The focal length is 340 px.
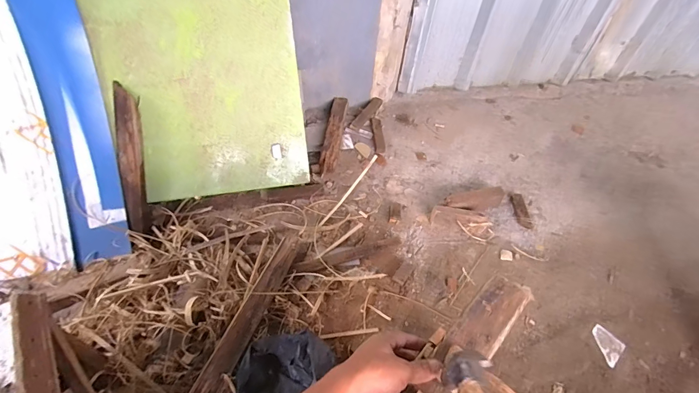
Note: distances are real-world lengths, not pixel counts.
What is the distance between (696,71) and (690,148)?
25.46 inches

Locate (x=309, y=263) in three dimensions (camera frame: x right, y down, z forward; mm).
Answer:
(-105, 174, 889)

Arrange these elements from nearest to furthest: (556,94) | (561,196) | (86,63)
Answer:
1. (86,63)
2. (561,196)
3. (556,94)

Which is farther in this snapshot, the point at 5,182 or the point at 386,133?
the point at 386,133

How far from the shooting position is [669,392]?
761 mm

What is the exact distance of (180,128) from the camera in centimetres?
89.5

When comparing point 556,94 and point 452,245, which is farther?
point 556,94

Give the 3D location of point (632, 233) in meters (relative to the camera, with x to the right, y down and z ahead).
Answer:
(0.860, 0.111, 1.035)

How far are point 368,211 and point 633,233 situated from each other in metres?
0.81

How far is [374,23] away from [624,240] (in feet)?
3.40

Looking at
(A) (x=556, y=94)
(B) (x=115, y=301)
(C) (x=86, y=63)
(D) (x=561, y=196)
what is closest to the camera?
(B) (x=115, y=301)

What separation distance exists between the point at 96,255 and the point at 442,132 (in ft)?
3.79

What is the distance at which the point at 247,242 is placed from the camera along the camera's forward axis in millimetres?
857

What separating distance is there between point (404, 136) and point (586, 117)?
31.77 inches

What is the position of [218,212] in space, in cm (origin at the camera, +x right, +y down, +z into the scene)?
(-37.7, 4.7, 98.1)

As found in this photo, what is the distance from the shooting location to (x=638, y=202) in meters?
1.12

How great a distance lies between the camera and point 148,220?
2.931ft

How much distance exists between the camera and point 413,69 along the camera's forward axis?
1.32m

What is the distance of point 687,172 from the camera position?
1.23 metres

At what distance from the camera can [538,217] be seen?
1.06 m

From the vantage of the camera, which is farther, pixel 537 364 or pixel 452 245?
pixel 452 245

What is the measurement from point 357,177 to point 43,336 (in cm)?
82.2

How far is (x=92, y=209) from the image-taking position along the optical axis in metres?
0.83
